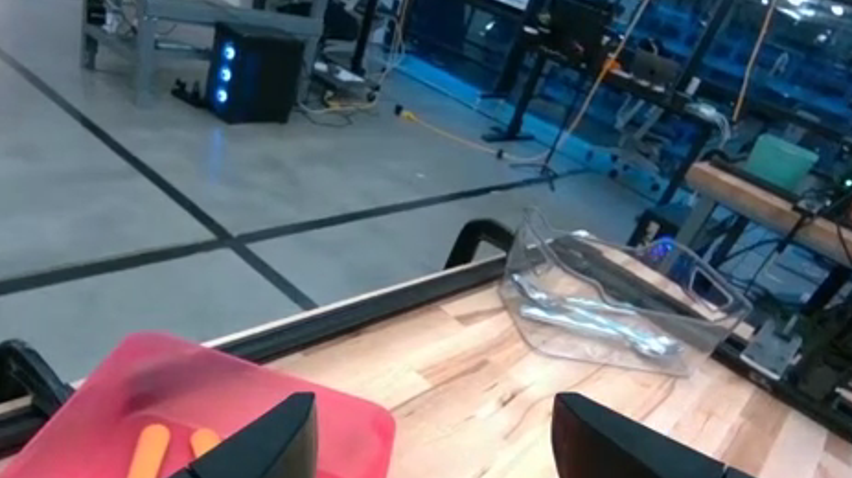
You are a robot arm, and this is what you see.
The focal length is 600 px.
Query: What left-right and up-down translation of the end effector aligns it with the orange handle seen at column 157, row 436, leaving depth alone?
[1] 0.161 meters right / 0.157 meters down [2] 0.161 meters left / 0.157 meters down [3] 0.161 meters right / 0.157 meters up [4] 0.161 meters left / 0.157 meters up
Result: 2
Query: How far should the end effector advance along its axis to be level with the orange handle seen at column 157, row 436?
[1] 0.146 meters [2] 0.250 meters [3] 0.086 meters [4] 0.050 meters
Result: 2
